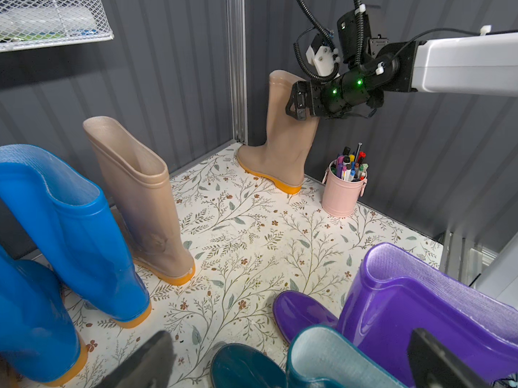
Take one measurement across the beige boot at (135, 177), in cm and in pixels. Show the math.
Actual size: about 28.2 cm
Opposite edges: (116, 120), (172, 284)
Apparent size = sqrt((172 - 116)^2 + (284 - 120)^2) = 173 px
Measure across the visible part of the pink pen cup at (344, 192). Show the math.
Actual size: about 8.8 cm
Opposite edges: (325, 185), (358, 197)
Apparent size = sqrt((358 - 325)^2 + (197 - 185)^2) = 35 px
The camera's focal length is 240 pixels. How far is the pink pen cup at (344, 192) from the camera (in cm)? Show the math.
Distance = focal length * actual size / apparent size = 240 * 8.8 / 35 = 60.3 cm
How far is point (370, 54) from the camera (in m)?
0.37
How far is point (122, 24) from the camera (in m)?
0.48
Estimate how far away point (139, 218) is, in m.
0.35
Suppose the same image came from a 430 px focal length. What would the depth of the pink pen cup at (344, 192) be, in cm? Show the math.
Distance = focal length * actual size / apparent size = 430 * 8.8 / 35 = 108.1 cm
